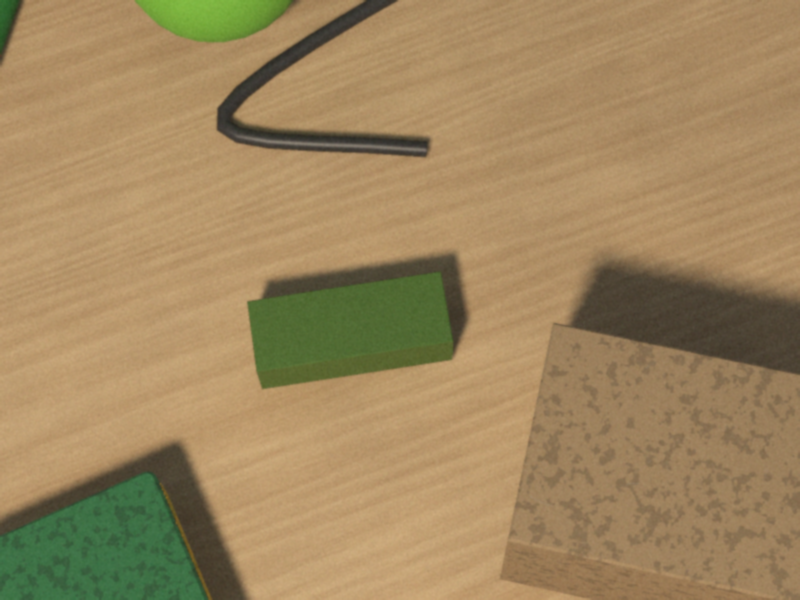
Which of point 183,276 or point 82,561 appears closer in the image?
point 82,561

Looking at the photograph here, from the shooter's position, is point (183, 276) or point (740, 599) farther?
point (183, 276)

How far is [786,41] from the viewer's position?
2.081 ft

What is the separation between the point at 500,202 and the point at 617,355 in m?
0.107

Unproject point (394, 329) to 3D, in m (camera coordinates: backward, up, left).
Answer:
(-0.577, -0.010, 0.002)

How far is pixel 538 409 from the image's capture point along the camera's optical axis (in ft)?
1.712

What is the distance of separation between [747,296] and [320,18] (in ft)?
0.613

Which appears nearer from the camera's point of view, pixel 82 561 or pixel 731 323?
pixel 82 561

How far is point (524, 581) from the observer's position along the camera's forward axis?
0.564m

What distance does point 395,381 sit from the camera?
1.949 feet

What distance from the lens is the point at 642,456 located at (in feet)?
1.694

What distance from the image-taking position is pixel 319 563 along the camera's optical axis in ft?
1.882

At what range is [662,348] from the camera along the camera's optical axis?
1.730ft

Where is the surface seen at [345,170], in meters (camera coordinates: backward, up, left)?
(-0.620, 0.047, 0.020)

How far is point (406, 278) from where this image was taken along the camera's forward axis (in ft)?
1.914

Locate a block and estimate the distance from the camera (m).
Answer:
(350,330), 0.578 m
